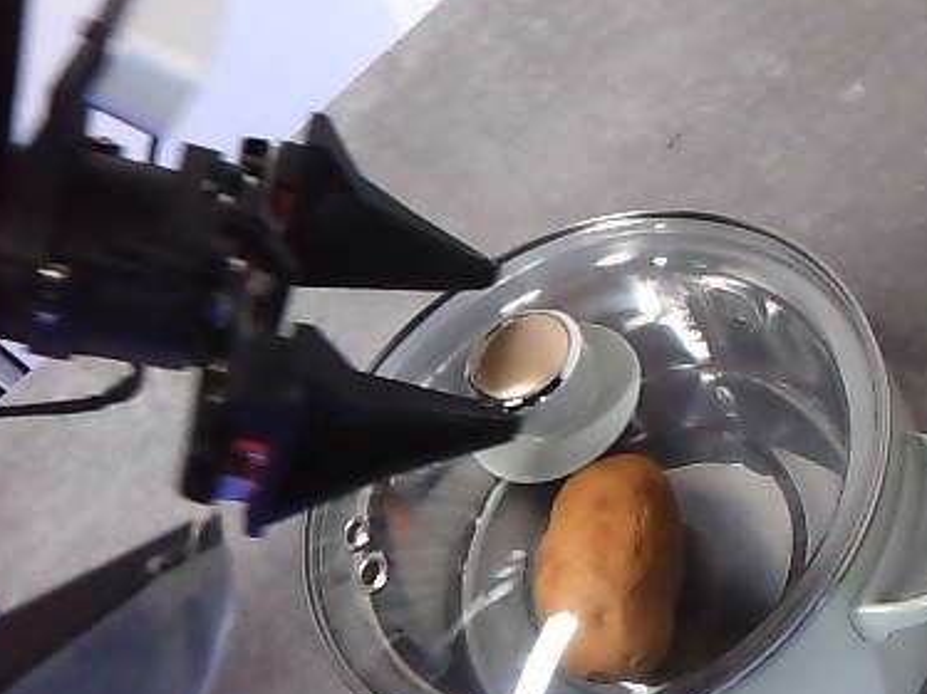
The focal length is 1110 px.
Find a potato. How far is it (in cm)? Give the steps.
Pixel: (608, 568)
Edge pixels: (534, 567), (685, 567)
Apparent size = 685 - 534 = 151 px
Real size: about 6.1 cm
Distance = focal length * real size / apparent size = 1110 * 6.1 / 151 = 44.8 cm
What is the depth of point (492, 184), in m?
0.780
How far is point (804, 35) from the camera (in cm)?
75.8
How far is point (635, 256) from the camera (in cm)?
48.5
